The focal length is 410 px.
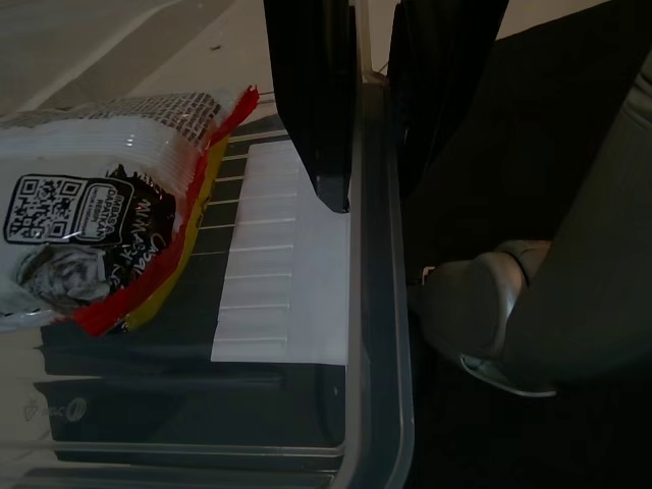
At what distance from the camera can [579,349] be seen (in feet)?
0.773

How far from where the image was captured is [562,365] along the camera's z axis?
0.252m

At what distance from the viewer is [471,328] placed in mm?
317

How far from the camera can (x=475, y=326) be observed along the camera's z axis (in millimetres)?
312

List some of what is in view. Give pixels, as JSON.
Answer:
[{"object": "clear plastic bin", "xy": [377, 337]}]
